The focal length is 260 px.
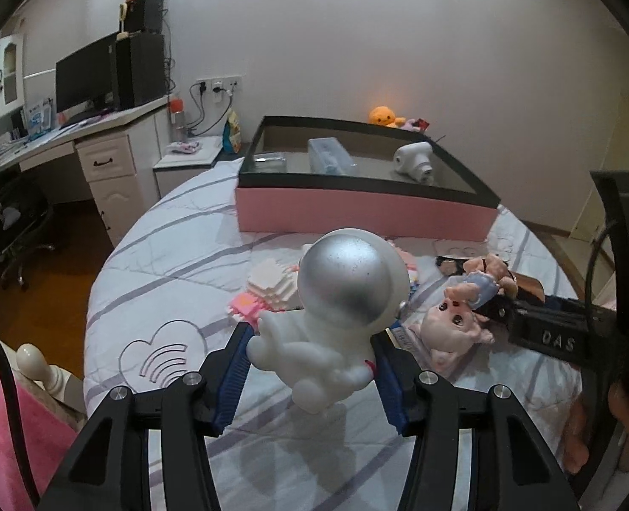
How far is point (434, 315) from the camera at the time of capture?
141 millimetres

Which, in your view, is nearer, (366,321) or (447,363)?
(366,321)

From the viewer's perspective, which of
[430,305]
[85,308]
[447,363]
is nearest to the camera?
[447,363]

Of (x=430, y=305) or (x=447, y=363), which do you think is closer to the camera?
(x=447, y=363)

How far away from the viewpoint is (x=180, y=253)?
19.8 centimetres

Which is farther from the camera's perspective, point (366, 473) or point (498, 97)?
point (498, 97)

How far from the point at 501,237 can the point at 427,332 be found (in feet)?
0.754

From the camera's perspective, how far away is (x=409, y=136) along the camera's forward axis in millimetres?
394

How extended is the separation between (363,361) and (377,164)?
35.5cm

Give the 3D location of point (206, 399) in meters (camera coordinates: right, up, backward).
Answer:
(-0.033, -0.044, -0.066)

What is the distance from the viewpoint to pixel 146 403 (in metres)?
0.060

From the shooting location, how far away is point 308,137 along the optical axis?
38.6 centimetres

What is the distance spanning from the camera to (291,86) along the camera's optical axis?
1121 millimetres

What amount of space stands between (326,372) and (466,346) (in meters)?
0.094

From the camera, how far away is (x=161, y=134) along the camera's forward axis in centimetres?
99.3

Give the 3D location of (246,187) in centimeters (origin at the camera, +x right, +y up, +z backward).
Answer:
(-5.6, 5.6, -20.5)

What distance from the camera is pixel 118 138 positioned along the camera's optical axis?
71.0 cm

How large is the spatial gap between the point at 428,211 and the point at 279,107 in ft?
4.052

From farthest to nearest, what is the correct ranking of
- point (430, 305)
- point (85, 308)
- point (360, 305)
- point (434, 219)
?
point (85, 308) → point (434, 219) → point (430, 305) → point (360, 305)

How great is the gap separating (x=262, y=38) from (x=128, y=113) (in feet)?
2.397

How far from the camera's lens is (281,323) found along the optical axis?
0.297 feet

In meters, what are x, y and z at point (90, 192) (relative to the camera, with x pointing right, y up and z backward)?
(-1.664, 0.483, -1.369)

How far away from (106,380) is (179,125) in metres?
1.349
